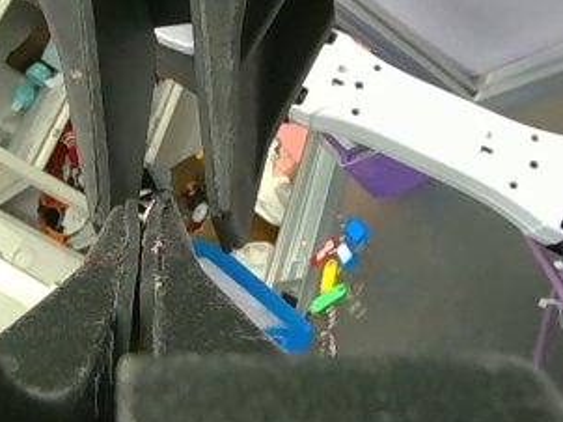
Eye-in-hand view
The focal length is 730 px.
Now determine: point x=381, y=34 or point x=40, y=17, which is farther from the camera?
point x=40, y=17
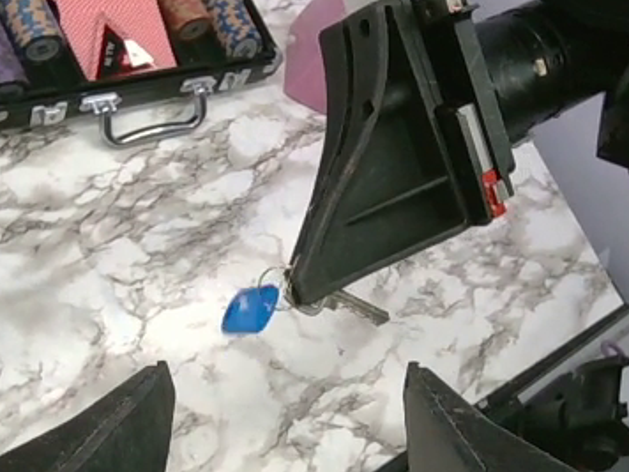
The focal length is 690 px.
Now determine: point x=364, y=53 or point x=221, y=287, which is farther from the camera?
point x=221, y=287
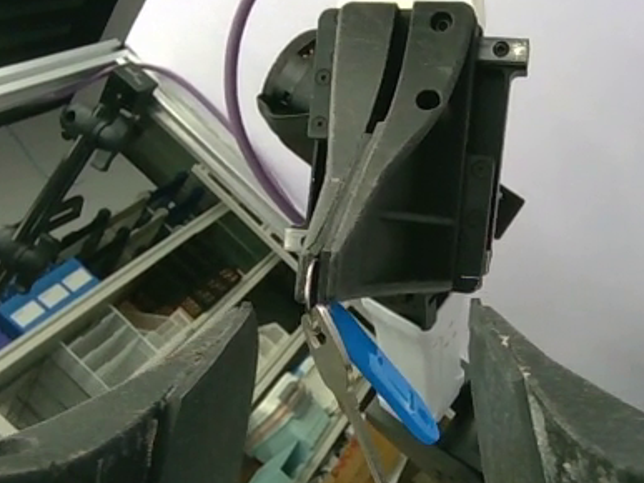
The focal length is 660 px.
Now determine: point x=89, y=55 or point x=385, y=0, which is farther from the camera?
point x=89, y=55
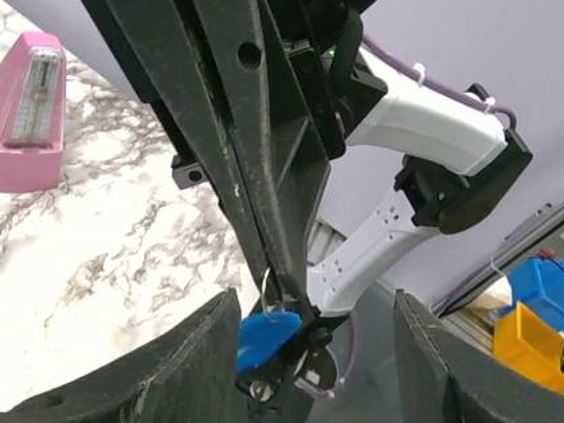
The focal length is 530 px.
Now determine: point x=360, y=234 or point x=496, y=257, which is farther from the camera?
point x=496, y=257
